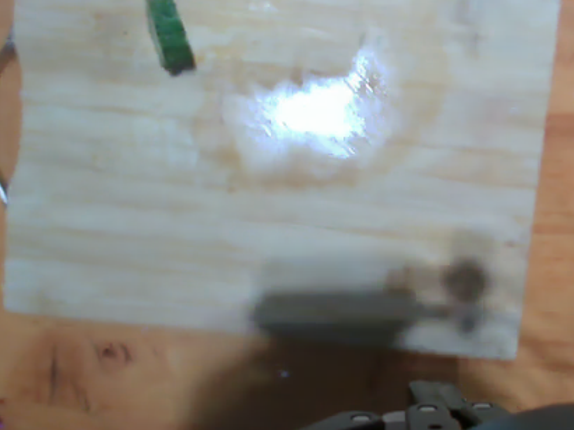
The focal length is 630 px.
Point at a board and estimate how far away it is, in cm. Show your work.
Pixel: (282, 193)
Edges: (19, 157), (537, 178)
Apparent size = sqrt((537 - 19)^2 + (178 - 157)^2) = 518 px
Actual size: about 32.7 cm
Depth = focal length * actual size / apparent size = 630 * 32.7 / 518 = 39.8 cm
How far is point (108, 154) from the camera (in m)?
0.395
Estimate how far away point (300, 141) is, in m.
0.399
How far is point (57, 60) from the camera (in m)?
0.388
